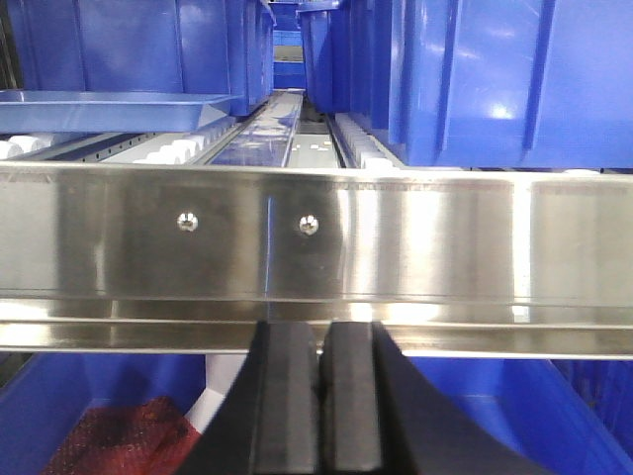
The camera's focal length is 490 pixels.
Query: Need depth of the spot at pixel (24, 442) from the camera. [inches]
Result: 27.2 in.
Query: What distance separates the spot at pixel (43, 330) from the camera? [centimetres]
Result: 25.0 cm.
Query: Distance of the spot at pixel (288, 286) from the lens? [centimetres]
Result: 24.5 cm.
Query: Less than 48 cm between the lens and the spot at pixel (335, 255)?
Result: Yes.
